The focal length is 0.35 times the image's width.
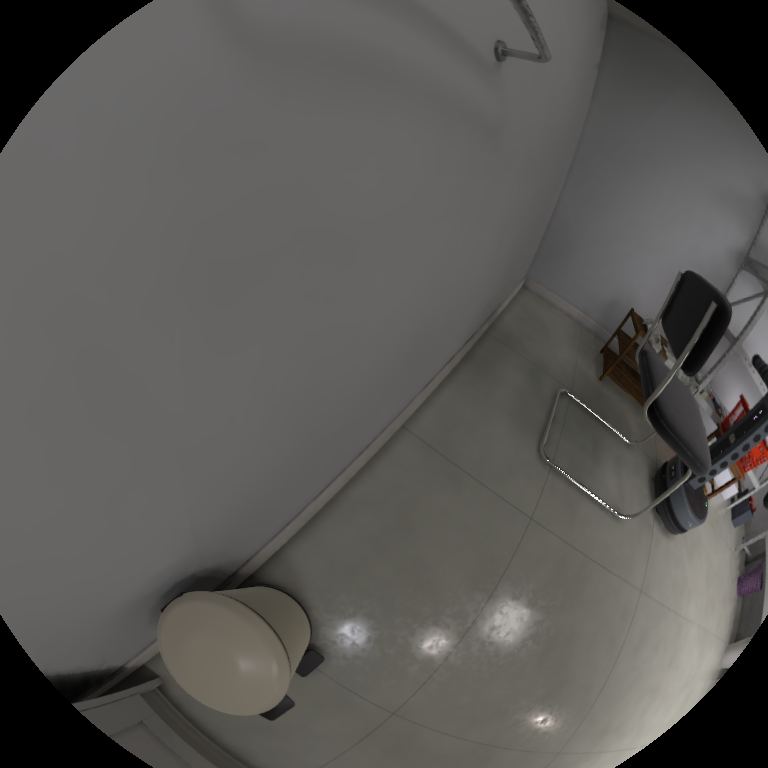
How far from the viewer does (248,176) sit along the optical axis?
12.5 cm

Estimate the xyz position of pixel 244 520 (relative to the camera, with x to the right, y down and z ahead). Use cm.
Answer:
(-25.4, 24.9, 40.3)

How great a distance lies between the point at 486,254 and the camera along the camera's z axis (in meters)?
0.66

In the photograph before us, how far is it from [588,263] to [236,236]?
2204 millimetres

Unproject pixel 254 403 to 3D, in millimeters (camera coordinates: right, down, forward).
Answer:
(-143, 22, 274)

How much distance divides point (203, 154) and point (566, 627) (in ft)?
4.26

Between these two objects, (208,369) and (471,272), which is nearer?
(208,369)

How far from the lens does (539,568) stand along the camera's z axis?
662mm

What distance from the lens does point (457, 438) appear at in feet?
3.16

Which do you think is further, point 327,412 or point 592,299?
point 592,299

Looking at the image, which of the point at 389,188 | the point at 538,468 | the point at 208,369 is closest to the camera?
the point at 208,369

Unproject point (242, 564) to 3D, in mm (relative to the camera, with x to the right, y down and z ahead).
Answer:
(-360, 460, 513)

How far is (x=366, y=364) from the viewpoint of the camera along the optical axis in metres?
0.46

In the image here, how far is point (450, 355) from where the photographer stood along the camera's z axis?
3.404 ft

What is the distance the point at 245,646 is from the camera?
22.7 cm

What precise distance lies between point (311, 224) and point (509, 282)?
1.41 meters

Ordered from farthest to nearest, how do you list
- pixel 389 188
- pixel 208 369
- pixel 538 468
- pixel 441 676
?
pixel 538 468 > pixel 441 676 > pixel 389 188 > pixel 208 369

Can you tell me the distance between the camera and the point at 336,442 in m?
0.56

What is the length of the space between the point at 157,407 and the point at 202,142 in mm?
196

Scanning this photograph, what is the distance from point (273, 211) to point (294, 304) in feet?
0.32

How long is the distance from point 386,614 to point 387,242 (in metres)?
0.85

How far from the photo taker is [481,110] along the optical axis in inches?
9.08

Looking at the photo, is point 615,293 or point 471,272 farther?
point 615,293
